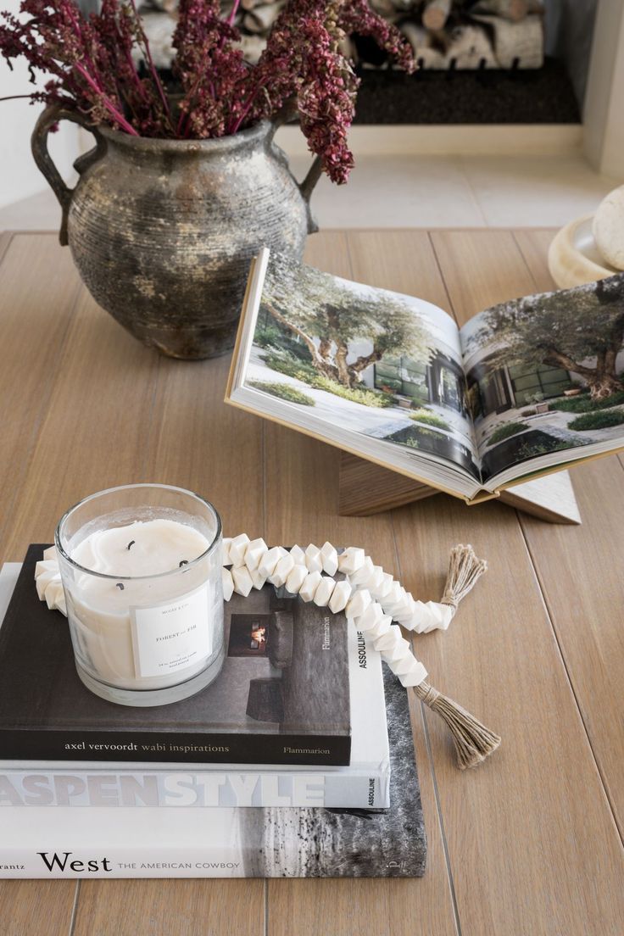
width (the glass candle jar) (feet): 0.3
the glass candle jar measured length (feet): 0.5
Distance (the glass candle jar at (x=144, y=593), the open book page at (x=360, y=369)) (feet): 1.4
